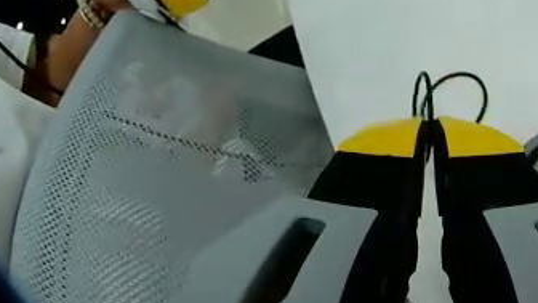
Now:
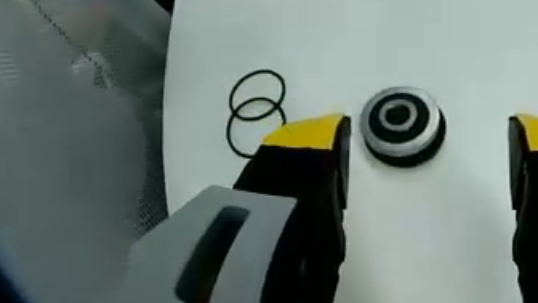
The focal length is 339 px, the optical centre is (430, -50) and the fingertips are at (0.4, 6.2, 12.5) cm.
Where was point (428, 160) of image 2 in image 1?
out of view
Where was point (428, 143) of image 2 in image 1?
out of view
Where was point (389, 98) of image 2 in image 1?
out of view
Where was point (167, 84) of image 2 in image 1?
[332, 135]
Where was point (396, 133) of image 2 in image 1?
out of view
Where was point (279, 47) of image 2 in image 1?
[442, 43]
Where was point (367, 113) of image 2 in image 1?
out of view
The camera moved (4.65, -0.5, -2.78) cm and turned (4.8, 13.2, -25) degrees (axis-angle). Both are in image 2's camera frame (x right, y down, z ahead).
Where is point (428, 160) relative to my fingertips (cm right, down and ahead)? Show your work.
Match in image 1: out of view, so can't triangulate
Depth by eye ≈ 15.2 cm
Right of the camera ≈ -0.1 cm
Down from the camera ≈ 10.9 cm
Offset = (right, down, depth) - fingertips = (-0.1, 10.9, 15.2) - (0.4, 6.2, 12.5) = (-0.5, 4.7, 2.7) cm
Between the fingers? no
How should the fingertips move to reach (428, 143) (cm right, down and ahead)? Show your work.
Match in image 1: out of view, so can't triangulate
Depth by eye ≈ 14.6 cm
Right of the camera ≈ -0.1 cm
Down from the camera ≈ 9.4 cm
Offset = (right, down, depth) - fingertips = (-0.1, 9.4, 14.6) - (0.4, 6.2, 12.5) = (-0.5, 3.2, 2.1) cm
Between the fingers? no
